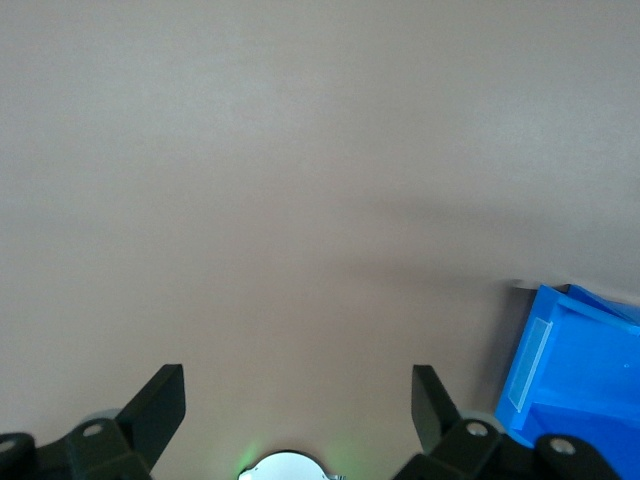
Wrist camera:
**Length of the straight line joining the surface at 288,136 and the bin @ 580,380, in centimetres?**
62.3

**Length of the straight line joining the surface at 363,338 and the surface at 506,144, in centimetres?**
37.1

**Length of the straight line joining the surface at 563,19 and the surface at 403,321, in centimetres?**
48.6

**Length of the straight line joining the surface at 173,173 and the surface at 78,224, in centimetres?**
18.1

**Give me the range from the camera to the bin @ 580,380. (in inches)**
25.4

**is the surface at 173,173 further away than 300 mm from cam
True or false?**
True

